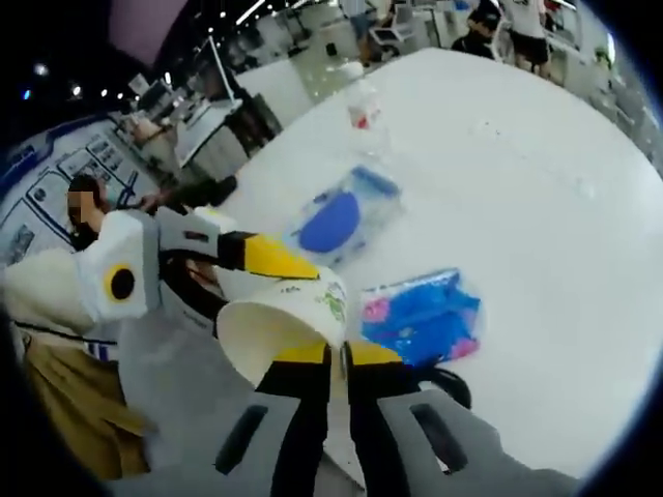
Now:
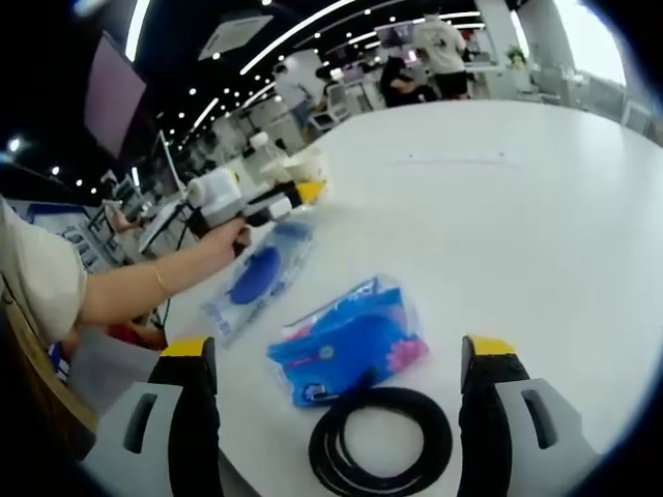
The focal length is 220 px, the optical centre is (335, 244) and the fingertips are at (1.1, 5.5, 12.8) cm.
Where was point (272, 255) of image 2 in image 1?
[352, 204]
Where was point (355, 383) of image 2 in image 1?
[425, 361]
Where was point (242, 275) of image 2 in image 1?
[314, 217]
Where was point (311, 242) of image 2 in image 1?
[393, 204]
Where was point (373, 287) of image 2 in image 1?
[452, 278]
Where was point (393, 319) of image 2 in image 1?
[464, 318]
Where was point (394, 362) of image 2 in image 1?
[454, 352]
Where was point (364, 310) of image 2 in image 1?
[444, 304]
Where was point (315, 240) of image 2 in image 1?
[398, 204]
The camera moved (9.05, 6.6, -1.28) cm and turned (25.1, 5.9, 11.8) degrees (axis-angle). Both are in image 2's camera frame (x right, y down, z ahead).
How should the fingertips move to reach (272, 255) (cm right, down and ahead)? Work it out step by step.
Same point in image 1: (352, 204)
Lens distortion: small
Corrected for the turn = (352, 204) rotated by (-25.1, -5.9, -11.8) degrees = (331, 301)
Parallax in x = 331 − 272 = 59 px
Pixels from centre = 331 − 335 = -4 px
Depth = (focal length × move right − pixels from centre × move ahead) ÷ parallax = (220 × 9.05 − (-4) × (-1.28)) ÷ 59 = (1991 − 5.12) ÷ 59 = 1985.88 ÷ 59 = 33.7 cm
Right of the camera ≈ -9.8 cm
Down from the camera ≈ 1.7 cm
Offset = (right, down, depth) − fingertips = (-9.8, 1.7, 33.7) − (1.1, 5.5, 12.8) = (-10.9, -3.8, 20.9) cm
Between the fingers? no
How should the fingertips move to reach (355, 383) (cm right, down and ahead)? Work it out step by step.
Same point in image 1: (425, 361)
Lens distortion: too large to triangulate
Estimated depth ≈ 15.3 cm
Right of the camera ≈ 1.6 cm
Down from the camera ≈ 11.3 cm
Offset = (right, down, depth) − fingertips = (1.6, 11.3, 15.3) − (1.1, 5.5, 12.8) = (0.5, 5.8, 2.5) cm
Between the fingers? no
